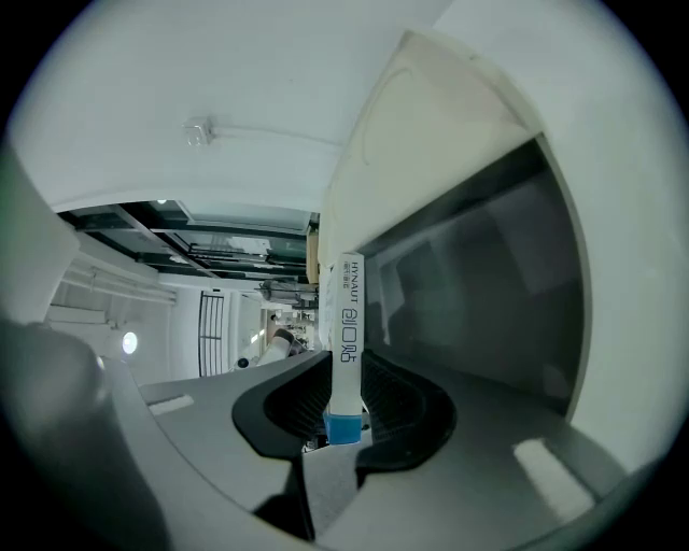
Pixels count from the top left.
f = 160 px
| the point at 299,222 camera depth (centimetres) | 151 |
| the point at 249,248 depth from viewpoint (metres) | 1.93 |
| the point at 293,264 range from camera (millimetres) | 2324 |
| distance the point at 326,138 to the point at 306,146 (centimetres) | 8 |
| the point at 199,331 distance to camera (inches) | 140 |
